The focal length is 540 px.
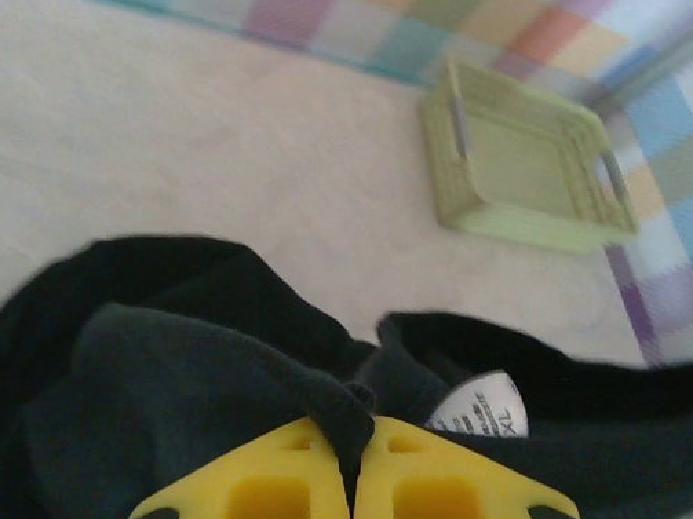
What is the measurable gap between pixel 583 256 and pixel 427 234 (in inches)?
11.19

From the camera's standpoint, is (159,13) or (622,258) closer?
(159,13)

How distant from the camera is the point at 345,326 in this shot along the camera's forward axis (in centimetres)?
53.2

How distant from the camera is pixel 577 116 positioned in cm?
78.5

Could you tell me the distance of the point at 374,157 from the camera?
64.6 centimetres

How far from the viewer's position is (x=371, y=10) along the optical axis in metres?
0.643

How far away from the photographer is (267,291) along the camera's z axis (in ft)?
1.559

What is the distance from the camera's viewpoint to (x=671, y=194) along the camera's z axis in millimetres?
805

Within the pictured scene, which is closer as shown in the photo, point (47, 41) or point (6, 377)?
point (6, 377)

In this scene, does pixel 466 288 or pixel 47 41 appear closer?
pixel 47 41

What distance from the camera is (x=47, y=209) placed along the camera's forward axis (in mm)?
436

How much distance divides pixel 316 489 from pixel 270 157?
0.524 m

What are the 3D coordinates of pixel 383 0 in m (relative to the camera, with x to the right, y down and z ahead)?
(0.044, -0.309, 0.633)

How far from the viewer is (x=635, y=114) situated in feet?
2.811

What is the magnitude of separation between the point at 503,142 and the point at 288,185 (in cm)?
37.6

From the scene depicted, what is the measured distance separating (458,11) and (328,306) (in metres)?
0.414

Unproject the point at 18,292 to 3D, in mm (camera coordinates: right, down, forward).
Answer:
(-235, 24, 386)

